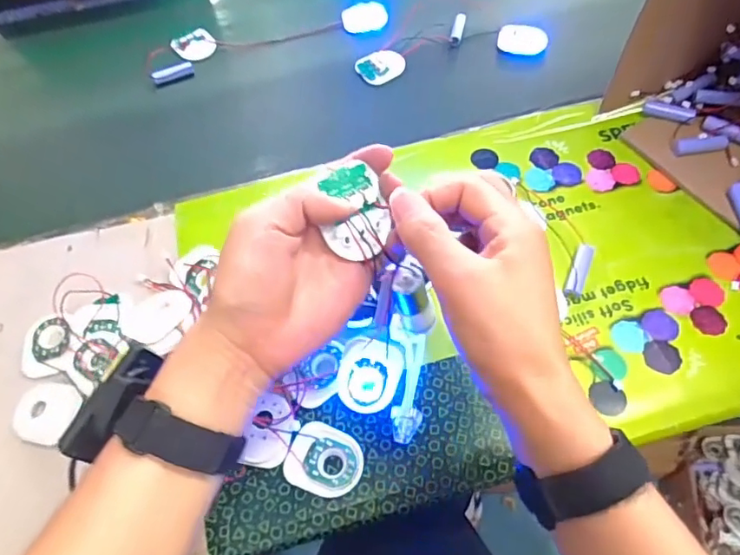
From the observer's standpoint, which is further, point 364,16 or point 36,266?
point 364,16

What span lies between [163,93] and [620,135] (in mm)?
555

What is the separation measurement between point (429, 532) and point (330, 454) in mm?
148

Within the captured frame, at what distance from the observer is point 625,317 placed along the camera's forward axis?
0.453 m

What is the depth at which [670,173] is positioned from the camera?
0.530 metres

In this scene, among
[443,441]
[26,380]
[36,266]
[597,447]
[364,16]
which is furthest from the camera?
[364,16]

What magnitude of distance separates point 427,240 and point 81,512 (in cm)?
21.6

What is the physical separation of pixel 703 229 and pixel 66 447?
0.538m

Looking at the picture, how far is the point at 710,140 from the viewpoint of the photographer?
20.56 inches

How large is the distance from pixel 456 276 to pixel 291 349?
105 mm

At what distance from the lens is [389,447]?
40.9 centimetres

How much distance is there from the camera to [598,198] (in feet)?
1.713

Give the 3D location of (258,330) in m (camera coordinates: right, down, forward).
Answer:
(-0.060, 0.029, 0.285)

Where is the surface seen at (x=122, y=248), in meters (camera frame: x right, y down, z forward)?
(-0.245, -0.029, 0.522)

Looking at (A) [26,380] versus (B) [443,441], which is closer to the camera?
(B) [443,441]

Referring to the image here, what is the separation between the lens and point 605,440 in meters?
0.253

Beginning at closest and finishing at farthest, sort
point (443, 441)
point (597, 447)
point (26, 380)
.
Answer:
point (597, 447)
point (443, 441)
point (26, 380)

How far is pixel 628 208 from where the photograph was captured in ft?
1.688

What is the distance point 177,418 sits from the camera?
27.4 cm

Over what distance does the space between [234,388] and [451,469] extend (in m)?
0.194

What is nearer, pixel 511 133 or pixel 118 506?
pixel 118 506

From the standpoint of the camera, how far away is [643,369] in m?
0.429

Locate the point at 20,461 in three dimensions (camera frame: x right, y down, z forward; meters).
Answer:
(-0.291, 0.154, 0.439)
